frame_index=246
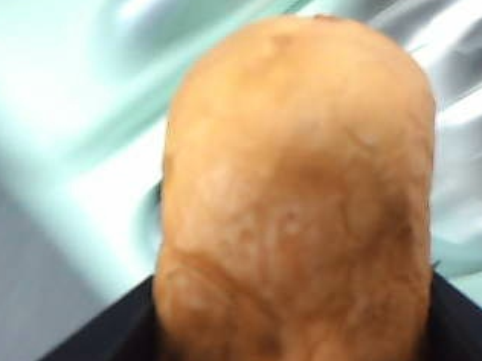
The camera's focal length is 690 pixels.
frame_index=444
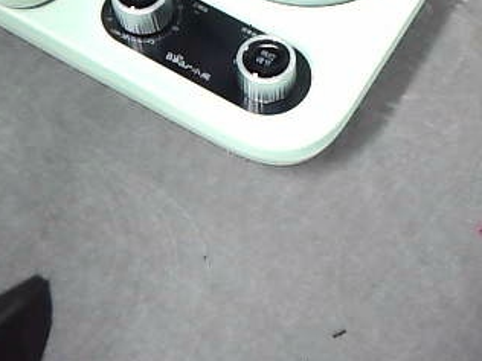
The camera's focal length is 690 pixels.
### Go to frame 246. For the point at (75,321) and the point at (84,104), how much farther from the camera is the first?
The difference in camera distance, the point at (75,321) minus the point at (84,104), is 2.7 inches.

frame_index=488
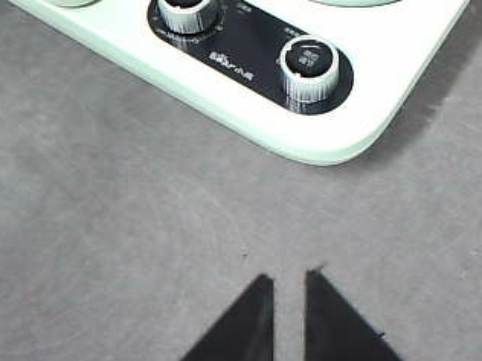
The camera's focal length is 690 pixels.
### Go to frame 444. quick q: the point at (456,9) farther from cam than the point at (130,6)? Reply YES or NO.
YES

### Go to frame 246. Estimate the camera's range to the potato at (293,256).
The distance from the camera to the potato at (293,256) is 4.2 inches.

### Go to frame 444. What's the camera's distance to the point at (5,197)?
The distance from the camera to the point at (5,197) is 16.6 inches.

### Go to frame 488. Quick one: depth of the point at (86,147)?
The point at (86,147) has a depth from the camera of 17.4 inches.

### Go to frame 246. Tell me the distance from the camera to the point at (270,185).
The camera sees the point at (270,185) at a depth of 4.2 inches.

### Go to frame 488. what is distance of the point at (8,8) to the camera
The point at (8,8) appears at a camera distance of 19.3 inches.

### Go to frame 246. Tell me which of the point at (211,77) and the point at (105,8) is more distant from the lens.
Of the point at (211,77) and the point at (105,8), the more remote from the camera is the point at (105,8).

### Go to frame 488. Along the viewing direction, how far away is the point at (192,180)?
The point at (192,180) lies at roughly 16.8 inches from the camera.

